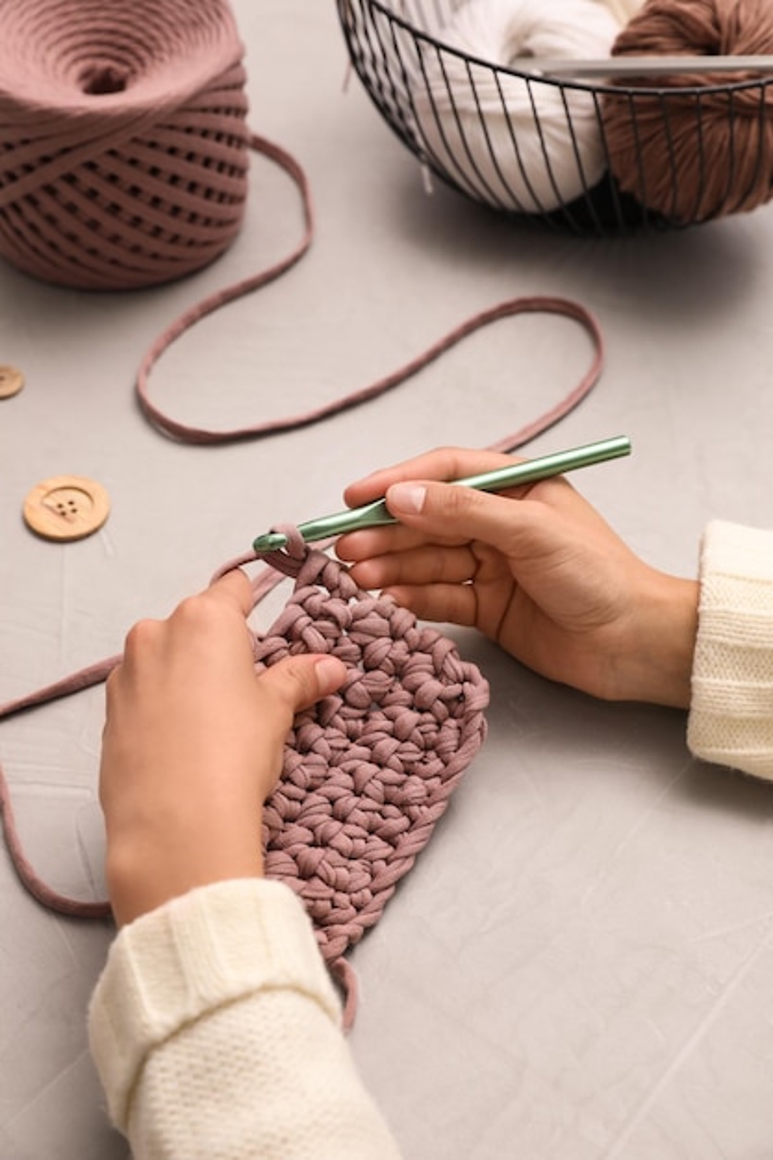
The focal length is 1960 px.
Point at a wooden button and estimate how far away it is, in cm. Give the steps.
Position in the image: (65, 508)
Opposite edges: (25, 512), (108, 503)
Apparent span = √((108 − 25)² + (512 − 503)²) = 83 px
Real span ≈ 3.5 cm
Distance = focal length × real span ÷ apparent span = 1960 × 3.5 ÷ 83 = 82.7 cm
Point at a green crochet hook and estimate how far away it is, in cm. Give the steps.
Position in the image: (475, 480)
Opposite edges: (253, 547), (627, 443)
Apparent span = √((627 − 253)² + (547 − 443)²) = 388 px
Real span ≈ 14.8 cm
Distance = focal length × real span ÷ apparent span = 1960 × 14.8 ÷ 388 = 74.8 cm
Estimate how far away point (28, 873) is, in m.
0.714
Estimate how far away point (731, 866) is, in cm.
71.9
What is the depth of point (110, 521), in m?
0.826
